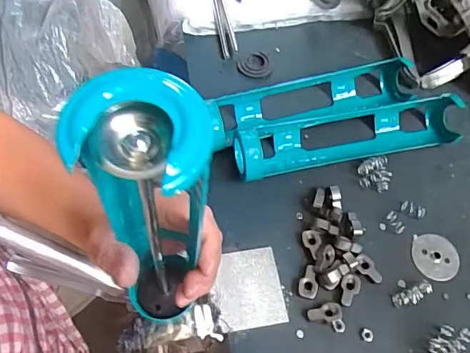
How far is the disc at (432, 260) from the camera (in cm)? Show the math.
Endpoints: (411, 257), (459, 257)
Real size ≈ 4.7 cm
Size in the image = 459 - 411 = 48 px
Focal length ≈ 440 px
Depth = focal length · real size / size in the image = 440 · 4.7 / 48 = 43.1 cm
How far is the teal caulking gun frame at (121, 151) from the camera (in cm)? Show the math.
Endpoints: (140, 68), (140, 275)
Real size ≈ 12.4 cm
Size in the image = 275 - 68 = 207 px
Depth = focal length · real size / size in the image = 440 · 12.4 / 207 = 26.4 cm
